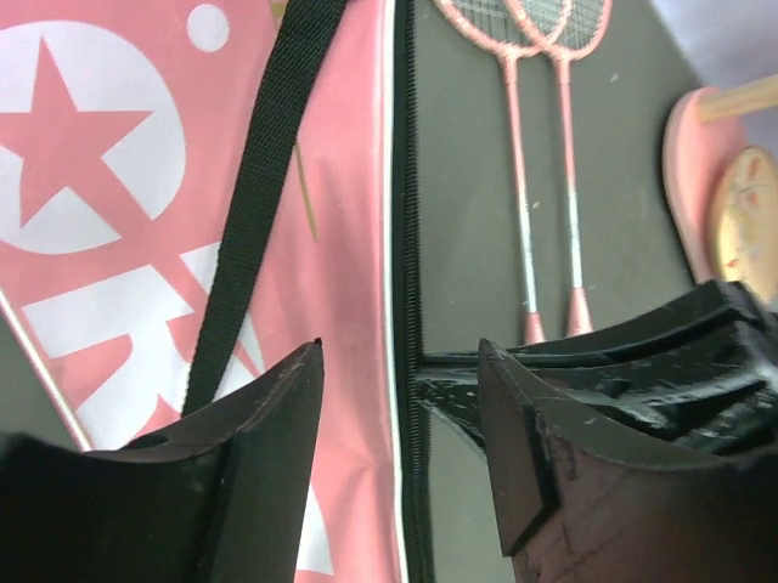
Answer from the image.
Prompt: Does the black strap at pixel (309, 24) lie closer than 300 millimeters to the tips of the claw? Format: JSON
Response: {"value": true}

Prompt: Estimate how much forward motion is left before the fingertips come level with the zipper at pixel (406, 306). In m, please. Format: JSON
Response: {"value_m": 0.033}

